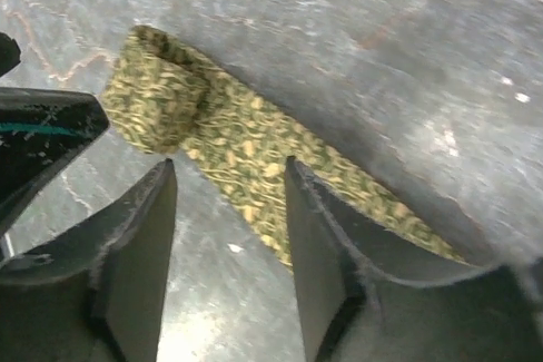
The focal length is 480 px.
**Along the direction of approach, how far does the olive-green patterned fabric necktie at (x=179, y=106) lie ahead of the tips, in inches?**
2.2 inches more.

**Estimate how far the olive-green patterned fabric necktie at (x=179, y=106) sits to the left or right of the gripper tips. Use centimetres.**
Should be 2.3 centimetres to the left.

